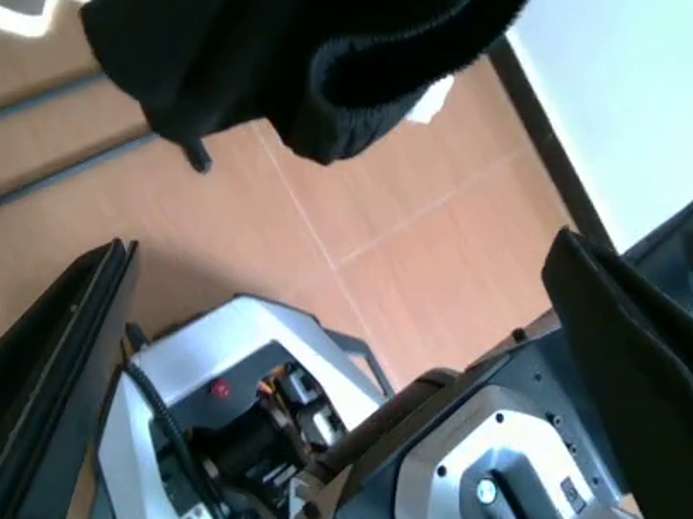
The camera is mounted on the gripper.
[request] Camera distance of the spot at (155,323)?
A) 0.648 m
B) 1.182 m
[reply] B
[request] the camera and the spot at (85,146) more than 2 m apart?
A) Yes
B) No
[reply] B
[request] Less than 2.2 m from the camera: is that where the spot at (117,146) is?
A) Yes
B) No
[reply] A
